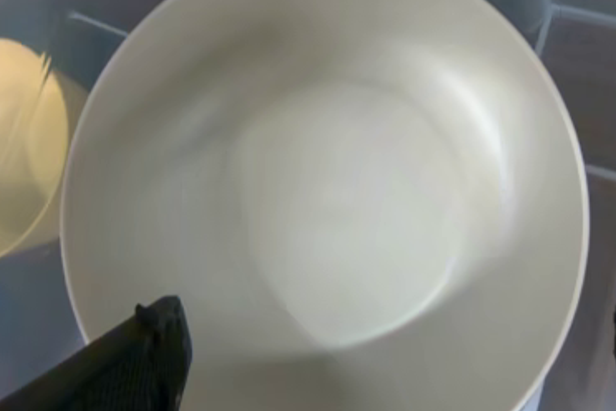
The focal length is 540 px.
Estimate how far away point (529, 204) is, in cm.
20.6
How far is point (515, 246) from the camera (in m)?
0.208
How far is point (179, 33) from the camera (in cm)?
23.4
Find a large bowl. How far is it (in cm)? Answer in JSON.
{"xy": [323, 174], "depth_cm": 24.8}
